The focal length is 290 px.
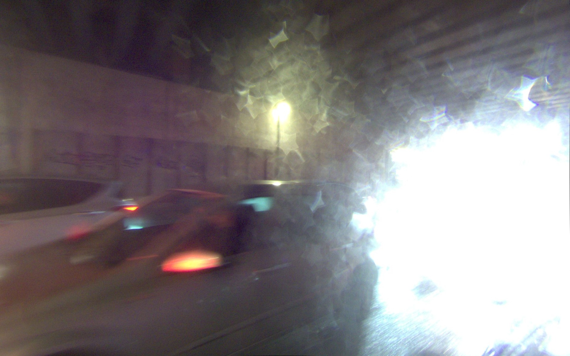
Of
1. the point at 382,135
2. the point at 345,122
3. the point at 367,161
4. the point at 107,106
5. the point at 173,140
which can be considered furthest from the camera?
the point at 382,135

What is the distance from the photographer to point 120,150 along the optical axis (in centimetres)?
1002

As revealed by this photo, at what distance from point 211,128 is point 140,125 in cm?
275

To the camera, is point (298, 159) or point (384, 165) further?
point (384, 165)

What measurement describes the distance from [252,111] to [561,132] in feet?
235

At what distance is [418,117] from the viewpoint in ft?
62.7

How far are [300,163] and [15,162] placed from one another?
11184 millimetres

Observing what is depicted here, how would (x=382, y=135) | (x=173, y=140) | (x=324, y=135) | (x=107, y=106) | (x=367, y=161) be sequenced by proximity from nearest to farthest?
1. (x=107, y=106)
2. (x=173, y=140)
3. (x=324, y=135)
4. (x=367, y=161)
5. (x=382, y=135)

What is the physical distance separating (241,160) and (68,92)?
6.53 metres

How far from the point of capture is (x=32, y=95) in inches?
335

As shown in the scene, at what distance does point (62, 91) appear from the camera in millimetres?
8949

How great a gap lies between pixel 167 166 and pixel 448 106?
14.8 meters

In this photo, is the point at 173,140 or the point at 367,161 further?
the point at 367,161

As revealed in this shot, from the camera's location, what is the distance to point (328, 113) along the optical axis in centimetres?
1854

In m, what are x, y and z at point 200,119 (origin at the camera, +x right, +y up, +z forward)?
(-3.24, 2.13, 11.88)

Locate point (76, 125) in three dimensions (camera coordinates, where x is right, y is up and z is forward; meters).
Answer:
(-6.39, 1.46, 9.19)

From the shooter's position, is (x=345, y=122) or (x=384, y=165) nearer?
(x=345, y=122)

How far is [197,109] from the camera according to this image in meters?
11.8

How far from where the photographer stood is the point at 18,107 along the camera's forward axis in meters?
8.38

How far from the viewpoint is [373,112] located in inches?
709

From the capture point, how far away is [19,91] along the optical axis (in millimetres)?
8338

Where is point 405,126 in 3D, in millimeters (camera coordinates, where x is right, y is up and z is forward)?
(9728, 3625, 22949)

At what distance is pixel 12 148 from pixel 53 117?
1307 mm
